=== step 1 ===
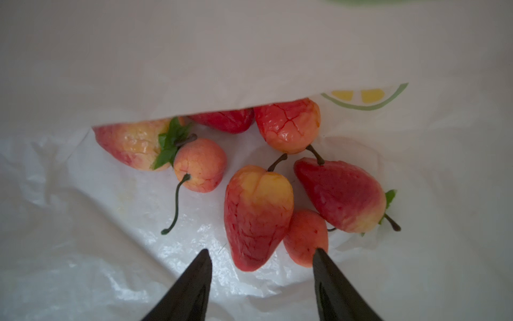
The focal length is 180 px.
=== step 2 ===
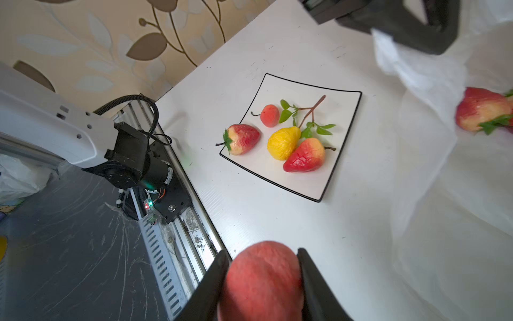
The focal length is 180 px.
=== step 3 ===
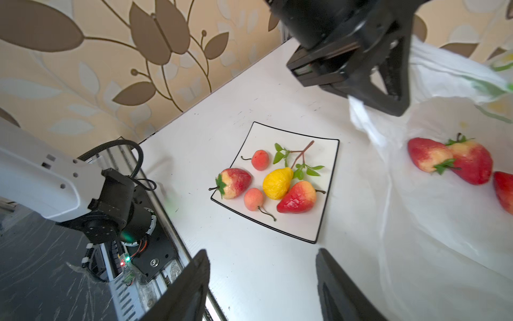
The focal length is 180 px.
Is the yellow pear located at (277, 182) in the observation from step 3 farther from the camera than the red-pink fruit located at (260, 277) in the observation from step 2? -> Yes
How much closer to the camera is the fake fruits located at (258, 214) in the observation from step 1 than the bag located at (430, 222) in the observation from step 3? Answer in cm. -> 18.5 cm
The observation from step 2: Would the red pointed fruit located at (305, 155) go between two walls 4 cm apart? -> No
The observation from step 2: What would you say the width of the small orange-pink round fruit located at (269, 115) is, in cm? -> Roughly 3.9 cm
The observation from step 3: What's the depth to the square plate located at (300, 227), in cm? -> Roughly 32.5 cm
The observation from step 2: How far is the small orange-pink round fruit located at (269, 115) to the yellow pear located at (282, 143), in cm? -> Roughly 7.6 cm
